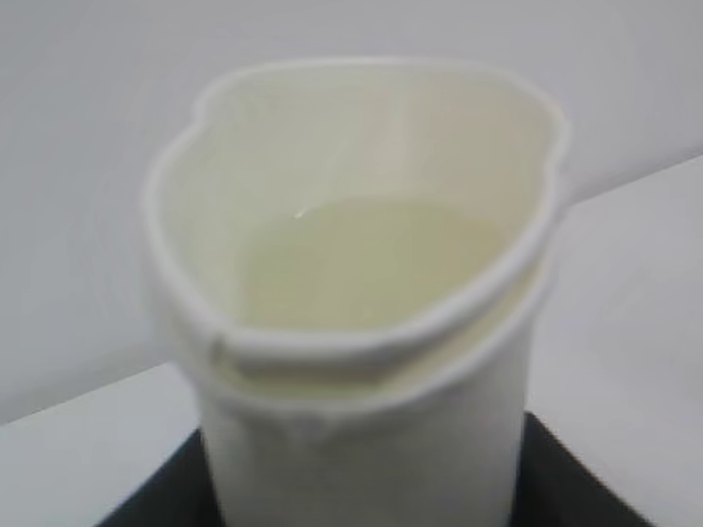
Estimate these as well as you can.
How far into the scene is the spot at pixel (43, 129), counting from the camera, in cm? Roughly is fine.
36 cm
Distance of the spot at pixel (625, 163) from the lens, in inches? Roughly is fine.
25 in
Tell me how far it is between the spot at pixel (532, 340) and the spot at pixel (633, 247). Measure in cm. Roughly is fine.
16 cm
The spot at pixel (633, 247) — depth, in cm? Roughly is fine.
53 cm
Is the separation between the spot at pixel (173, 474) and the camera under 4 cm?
Nope
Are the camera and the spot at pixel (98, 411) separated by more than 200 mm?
Yep
